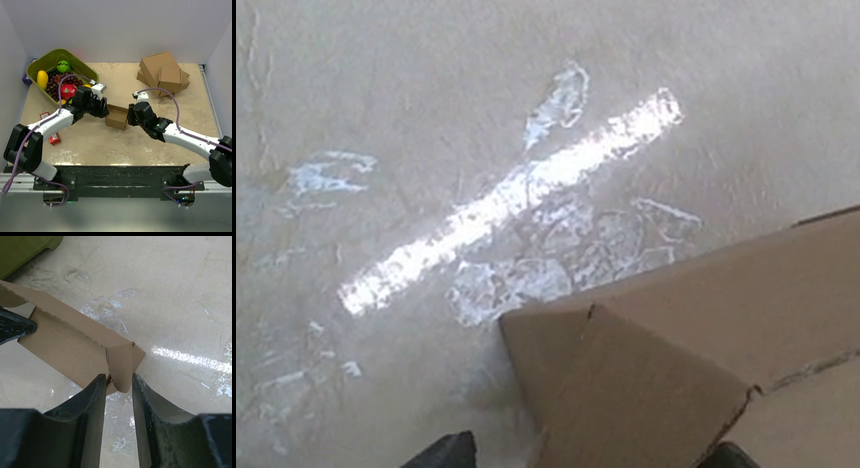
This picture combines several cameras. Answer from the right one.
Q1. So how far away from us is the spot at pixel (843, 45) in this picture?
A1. 28.5 cm

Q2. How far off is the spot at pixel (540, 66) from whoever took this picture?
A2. 26.0 cm

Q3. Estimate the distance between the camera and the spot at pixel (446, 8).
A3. 25.6 cm

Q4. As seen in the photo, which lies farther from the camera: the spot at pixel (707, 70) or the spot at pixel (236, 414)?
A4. The spot at pixel (707, 70)

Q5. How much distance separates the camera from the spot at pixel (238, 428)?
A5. 22.5 cm

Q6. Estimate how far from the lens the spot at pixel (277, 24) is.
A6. 24.5 cm

